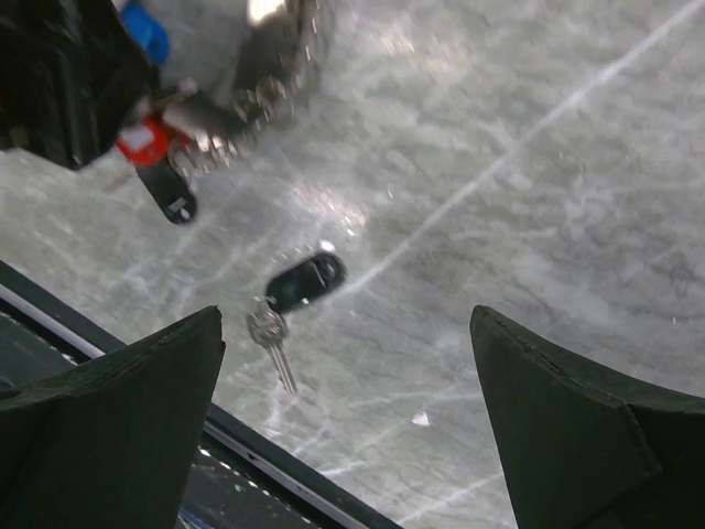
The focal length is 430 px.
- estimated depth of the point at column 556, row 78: 0.18 m
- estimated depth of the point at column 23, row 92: 0.15 m
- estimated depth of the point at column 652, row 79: 0.17 m
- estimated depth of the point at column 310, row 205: 0.22 m
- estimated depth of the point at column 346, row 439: 0.25 m
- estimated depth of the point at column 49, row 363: 0.32 m
